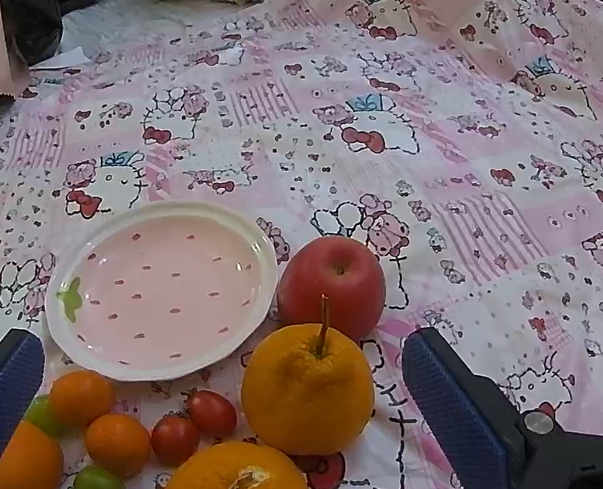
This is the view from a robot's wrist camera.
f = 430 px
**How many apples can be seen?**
There is one apple.

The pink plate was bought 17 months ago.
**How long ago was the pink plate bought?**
17 months ago

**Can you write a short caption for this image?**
Colorful fruit gathered around an empty plate on a cartoon-print cloth.

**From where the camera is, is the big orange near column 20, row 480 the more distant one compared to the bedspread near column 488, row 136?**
No

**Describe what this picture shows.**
A gripper is reaching over a pink cartoon-print cloth where an empty pink plate sits beside a red apple, oranges and some smaller round fruits.

